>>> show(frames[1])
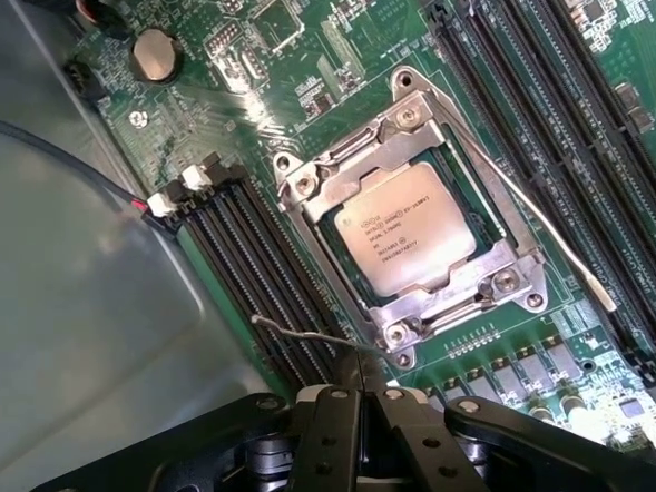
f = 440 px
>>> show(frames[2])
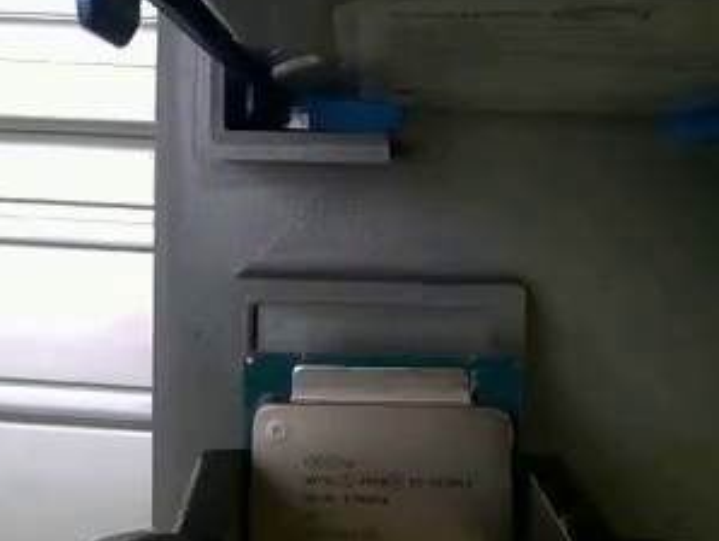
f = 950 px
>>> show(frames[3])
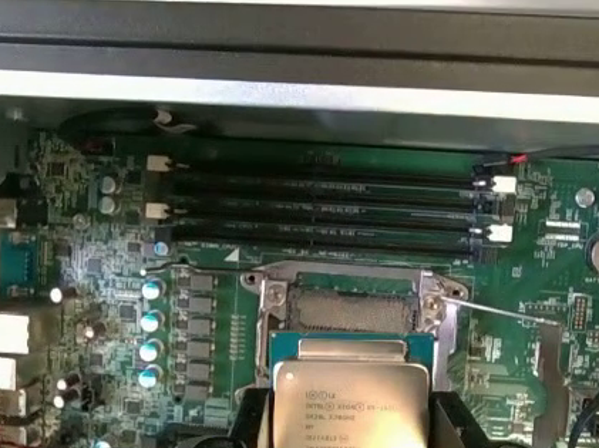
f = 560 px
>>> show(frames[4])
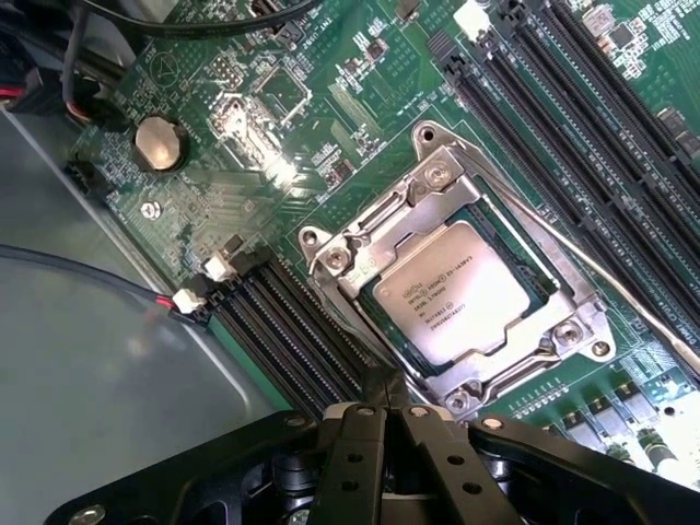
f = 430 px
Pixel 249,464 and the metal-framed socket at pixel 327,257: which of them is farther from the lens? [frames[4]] My answer is the metal-framed socket at pixel 327,257.
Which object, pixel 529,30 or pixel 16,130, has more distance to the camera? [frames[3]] Probably pixel 16,130.
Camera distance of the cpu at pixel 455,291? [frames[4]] Close to 15.0 cm.
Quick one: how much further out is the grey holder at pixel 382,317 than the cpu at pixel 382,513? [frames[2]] Around 3.9 cm, I think.
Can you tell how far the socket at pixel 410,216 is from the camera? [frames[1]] It's about 16.4 cm away.
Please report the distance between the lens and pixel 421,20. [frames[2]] Roughly 8.2 cm.
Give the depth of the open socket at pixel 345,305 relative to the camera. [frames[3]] Approximately 25.4 cm.
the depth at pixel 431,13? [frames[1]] Its depth is about 14.2 cm.
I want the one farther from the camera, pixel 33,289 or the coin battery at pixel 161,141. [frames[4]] The more distant is the coin battery at pixel 161,141.
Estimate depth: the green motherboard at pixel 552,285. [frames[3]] Close to 25.1 cm.
